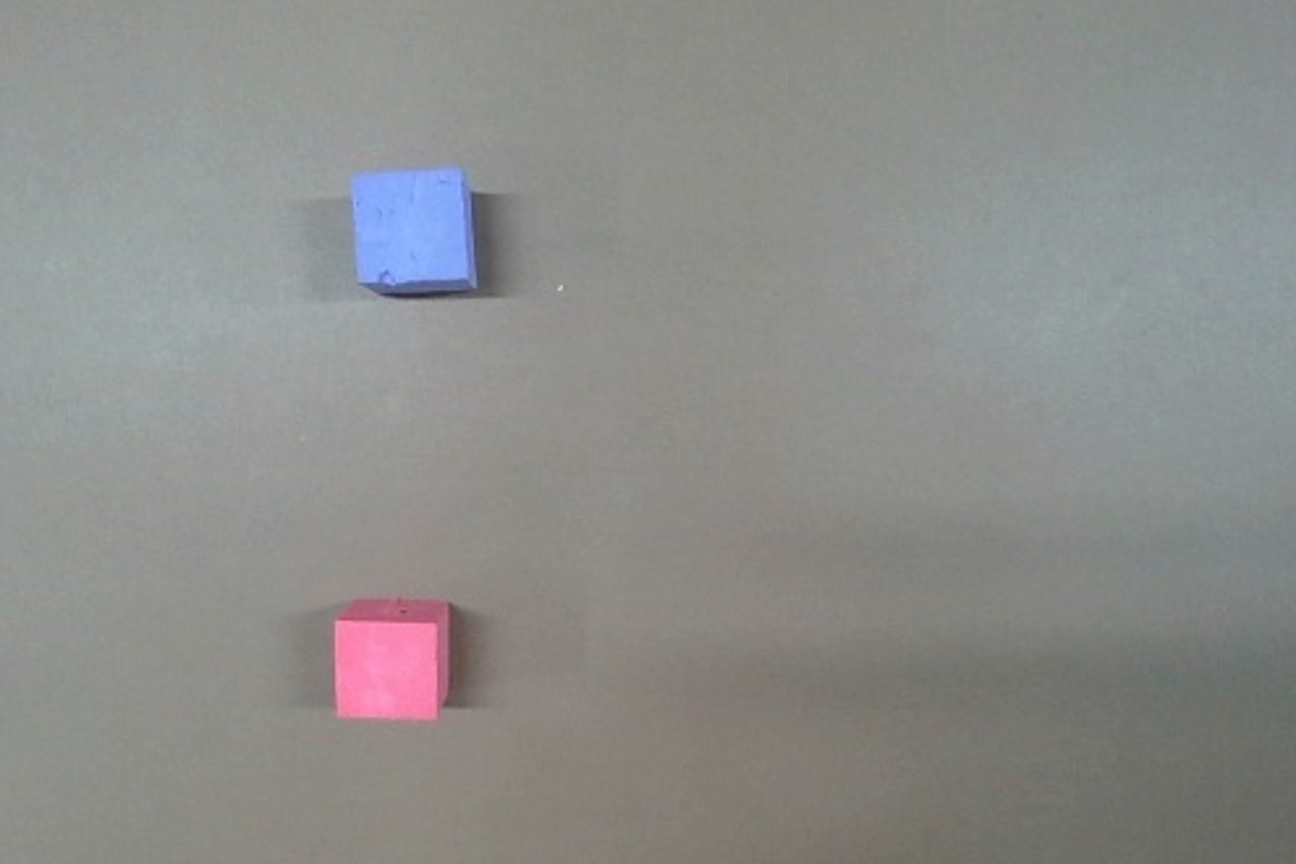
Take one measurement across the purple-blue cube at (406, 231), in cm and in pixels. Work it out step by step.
Real size ~ 6.7 cm
Edges: (351, 235), (474, 228)
Size in pixels = sqrt((474 - 351)**2 + (235 - 228)**2) = 123 px
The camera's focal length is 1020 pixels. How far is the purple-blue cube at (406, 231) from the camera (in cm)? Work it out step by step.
Depth = focal length * real size / size in pixels = 1020 * 6.7 / 123 = 55.6 cm
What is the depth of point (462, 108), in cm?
59.8
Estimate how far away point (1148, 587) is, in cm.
64.5
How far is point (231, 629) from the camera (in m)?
0.65
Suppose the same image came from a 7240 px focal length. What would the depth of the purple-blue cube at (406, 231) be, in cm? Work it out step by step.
Depth = focal length * real size / size in pixels = 7240 * 6.7 / 123 = 394.4 cm
